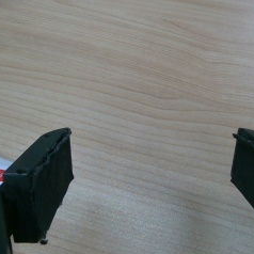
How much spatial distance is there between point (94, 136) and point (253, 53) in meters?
0.15

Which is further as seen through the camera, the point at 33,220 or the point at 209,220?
the point at 209,220

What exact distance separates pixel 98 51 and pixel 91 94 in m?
0.05

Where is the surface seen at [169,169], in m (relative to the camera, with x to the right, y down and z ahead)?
(0.025, 0.025, 0.139)

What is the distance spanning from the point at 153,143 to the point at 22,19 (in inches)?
7.14

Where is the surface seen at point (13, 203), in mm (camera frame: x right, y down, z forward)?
(-32, 22, 66)

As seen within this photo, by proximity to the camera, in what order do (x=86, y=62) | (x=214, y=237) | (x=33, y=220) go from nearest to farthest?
(x=33, y=220)
(x=214, y=237)
(x=86, y=62)

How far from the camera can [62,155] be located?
86 millimetres

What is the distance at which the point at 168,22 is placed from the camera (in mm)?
222

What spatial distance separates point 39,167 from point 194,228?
0.296ft

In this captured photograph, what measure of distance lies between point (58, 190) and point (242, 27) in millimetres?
225

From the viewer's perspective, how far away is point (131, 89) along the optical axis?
0.17 meters

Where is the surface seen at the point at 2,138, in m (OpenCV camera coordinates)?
(-0.081, 0.007, 0.152)

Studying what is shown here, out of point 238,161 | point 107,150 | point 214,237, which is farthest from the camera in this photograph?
point 107,150

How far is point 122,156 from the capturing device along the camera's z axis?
14.4 cm

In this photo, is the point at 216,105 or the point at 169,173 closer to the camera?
the point at 169,173

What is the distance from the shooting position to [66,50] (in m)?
0.20

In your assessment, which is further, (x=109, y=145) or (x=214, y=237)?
(x=109, y=145)

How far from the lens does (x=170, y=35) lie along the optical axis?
21.1 cm

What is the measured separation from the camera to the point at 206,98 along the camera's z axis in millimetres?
169

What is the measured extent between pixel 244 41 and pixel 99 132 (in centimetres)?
15.9

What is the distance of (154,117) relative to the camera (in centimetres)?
16.0

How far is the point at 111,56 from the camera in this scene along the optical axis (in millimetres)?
196
